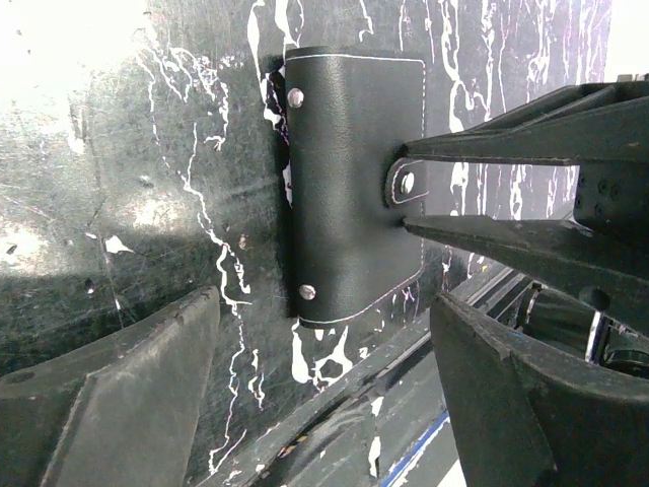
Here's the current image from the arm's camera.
1. between point column 352, row 112 and point column 4, row 72 which is further from camera
point column 352, row 112
2. In this picture, how far from the camera is point column 585, row 126?
13.1 centimeters
3. Quick check: how far is point column 4, row 72 from point column 352, row 112?
10.2 centimeters
4. How much distance separates the camera from point column 463, row 295?
31.6 centimeters
5. Camera-to-point column 232, row 456 range?
17.2 centimeters
6. What's the distance to point column 451, row 41 from the camera position?
24.5 centimeters
7. Distance, point column 232, row 456 to point column 613, row 242?
16.3 centimeters
